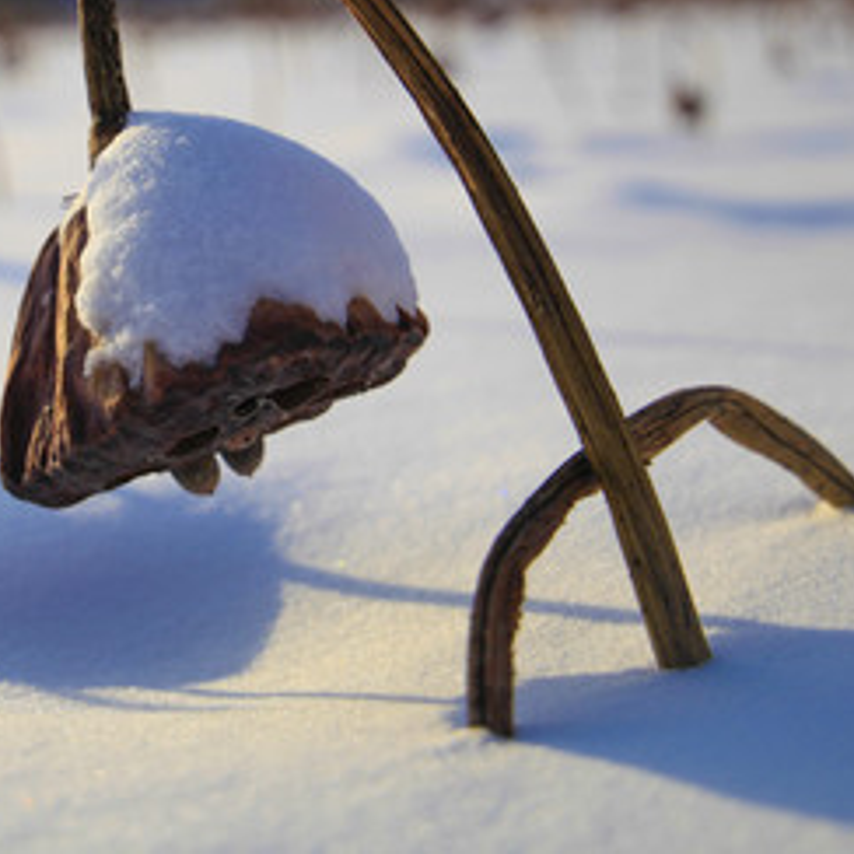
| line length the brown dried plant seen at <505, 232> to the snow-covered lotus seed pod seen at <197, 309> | 76 mm. |
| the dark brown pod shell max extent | 96 mm. |
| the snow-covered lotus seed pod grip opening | 101 mm. |
